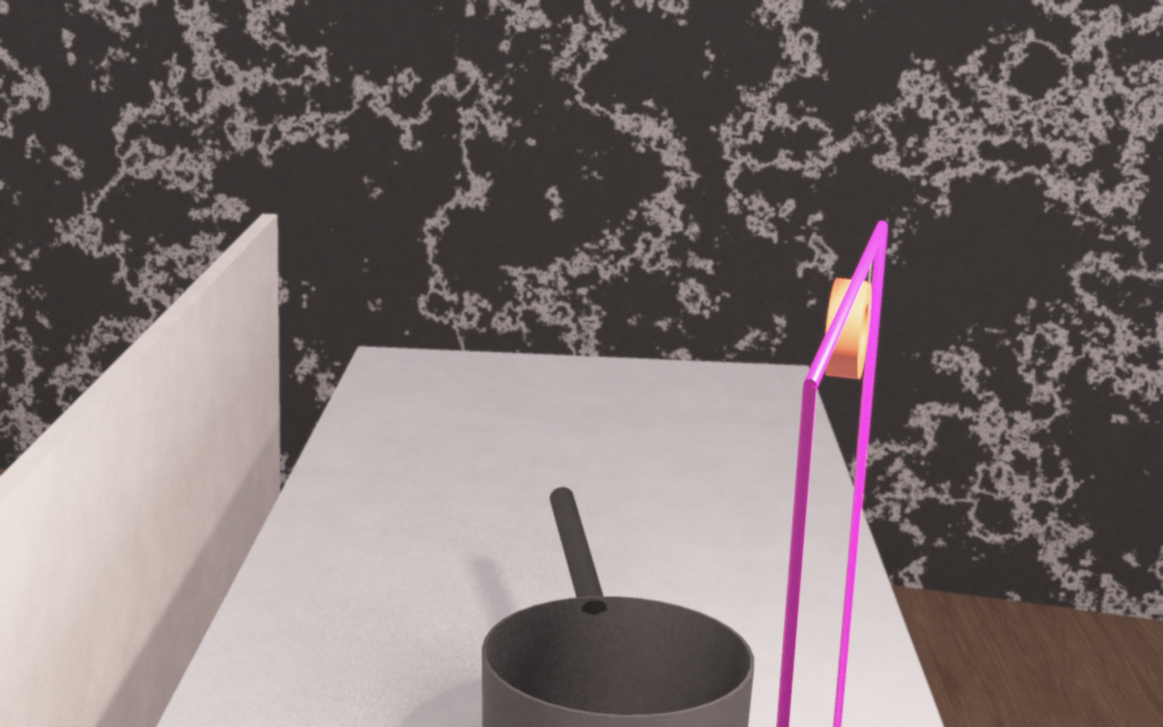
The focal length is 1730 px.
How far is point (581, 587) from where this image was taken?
1.375 m

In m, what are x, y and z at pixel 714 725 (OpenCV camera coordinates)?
(0.092, 0.251, 1.201)

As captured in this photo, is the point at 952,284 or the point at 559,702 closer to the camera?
the point at 559,702

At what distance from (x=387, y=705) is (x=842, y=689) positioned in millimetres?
431

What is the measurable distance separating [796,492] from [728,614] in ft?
2.915

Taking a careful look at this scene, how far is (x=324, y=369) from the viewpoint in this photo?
412.3 cm

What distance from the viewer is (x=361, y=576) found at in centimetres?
166.4

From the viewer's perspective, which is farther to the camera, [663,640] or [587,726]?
[663,640]

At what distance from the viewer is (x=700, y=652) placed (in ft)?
4.402

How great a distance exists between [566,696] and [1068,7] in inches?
100.63

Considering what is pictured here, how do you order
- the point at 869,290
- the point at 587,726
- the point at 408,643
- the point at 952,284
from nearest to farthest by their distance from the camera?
the point at 869,290 → the point at 587,726 → the point at 408,643 → the point at 952,284

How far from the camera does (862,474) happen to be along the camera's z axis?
110.6 centimetres

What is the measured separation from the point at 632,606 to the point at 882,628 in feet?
1.115

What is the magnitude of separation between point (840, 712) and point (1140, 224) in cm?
267.7

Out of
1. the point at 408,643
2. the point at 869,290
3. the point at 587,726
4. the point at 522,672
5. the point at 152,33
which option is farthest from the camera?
the point at 152,33

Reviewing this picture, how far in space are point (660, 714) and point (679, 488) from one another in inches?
30.11

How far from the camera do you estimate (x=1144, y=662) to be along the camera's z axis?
358.8cm

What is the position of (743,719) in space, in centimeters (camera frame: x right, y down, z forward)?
(11.6, 25.5, 123.7)

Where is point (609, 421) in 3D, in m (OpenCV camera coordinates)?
(0.034, 0.072, 2.153)

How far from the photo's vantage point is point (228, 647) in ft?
4.941

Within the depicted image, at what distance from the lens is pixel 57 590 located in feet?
4.831

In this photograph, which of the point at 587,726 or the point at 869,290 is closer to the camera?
the point at 869,290

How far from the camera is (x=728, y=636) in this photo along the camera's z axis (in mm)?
1313
